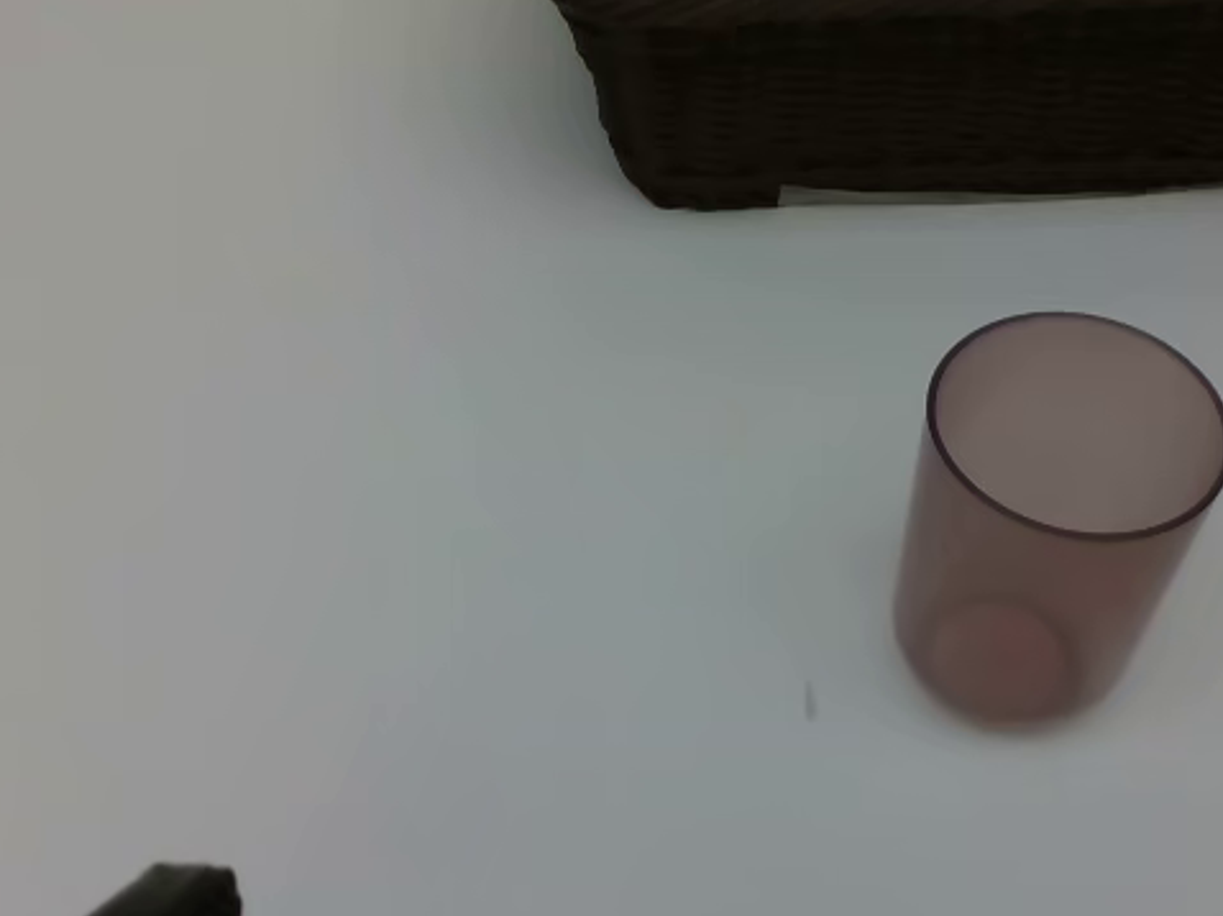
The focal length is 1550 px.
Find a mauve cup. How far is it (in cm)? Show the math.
Location: (1080, 446)
Endpoints: (1034, 720), (1097, 319)
Apparent size = √((1097 - 1034)² + (720 - 319)²) = 406 px
True size ≈ 10.4 cm
Depth = focal length · true size / apparent size = 1550 · 10.4 / 406 = 39.7 cm
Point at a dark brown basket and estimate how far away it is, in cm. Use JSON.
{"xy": [1132, 70], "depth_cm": 48.9}
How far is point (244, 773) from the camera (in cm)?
39.3
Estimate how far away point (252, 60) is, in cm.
56.7
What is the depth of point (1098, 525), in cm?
39.8
